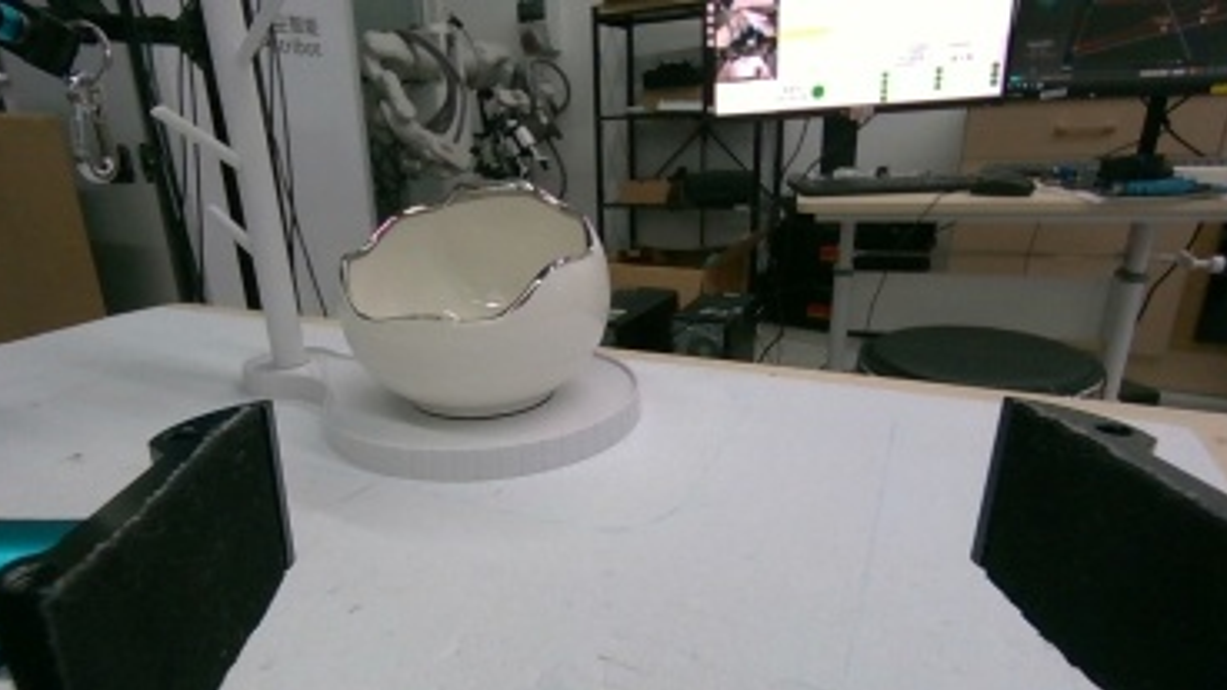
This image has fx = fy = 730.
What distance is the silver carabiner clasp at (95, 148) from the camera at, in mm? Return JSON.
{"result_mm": 330}
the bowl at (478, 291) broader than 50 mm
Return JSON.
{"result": true}
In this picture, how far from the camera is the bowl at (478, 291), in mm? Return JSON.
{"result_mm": 406}
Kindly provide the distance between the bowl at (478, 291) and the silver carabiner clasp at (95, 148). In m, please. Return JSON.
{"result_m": 0.193}
